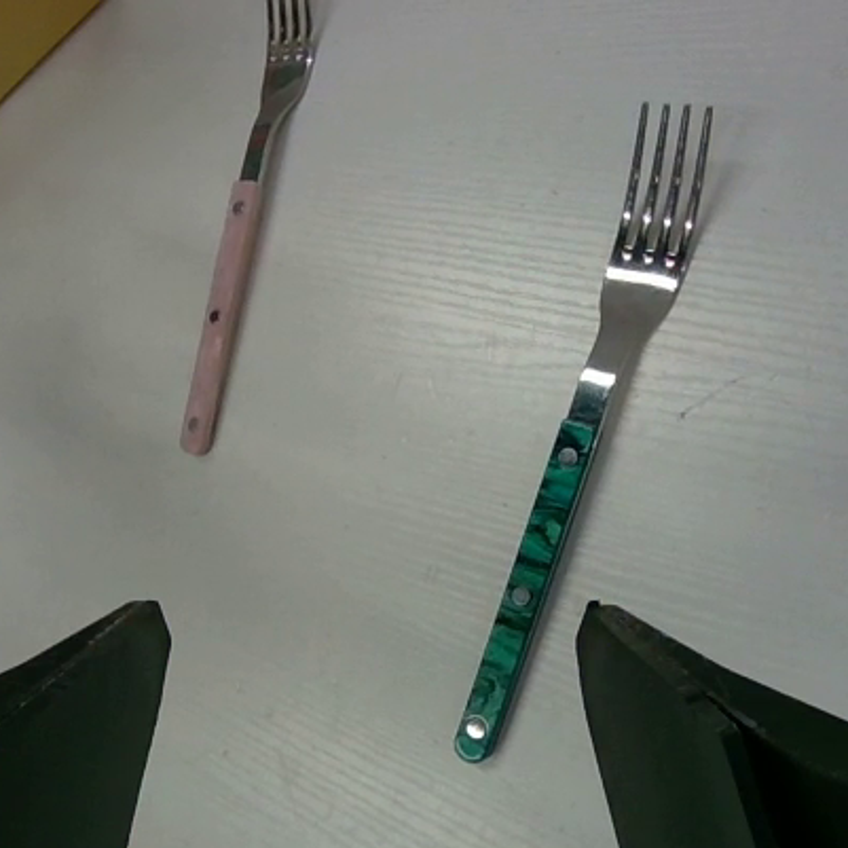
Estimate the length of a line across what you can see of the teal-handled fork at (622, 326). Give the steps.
Actual size ≈ 20.0 cm
Endpoints: (506, 720), (688, 105)
Size in pixels = sqrt((688 - 506)^2 + (720 - 105)^2) = 641 px
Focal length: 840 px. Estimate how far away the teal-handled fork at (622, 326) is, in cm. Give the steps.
Depth = focal length * actual size / size in pixels = 840 * 20.0 / 641 = 26.2 cm
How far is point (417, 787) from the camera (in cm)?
28.5
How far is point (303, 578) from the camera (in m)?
0.318
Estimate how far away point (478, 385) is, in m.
0.291
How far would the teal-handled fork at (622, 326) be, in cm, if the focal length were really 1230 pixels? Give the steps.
Depth = focal length * actual size / size in pixels = 1230 * 20.0 / 641 = 38.4 cm
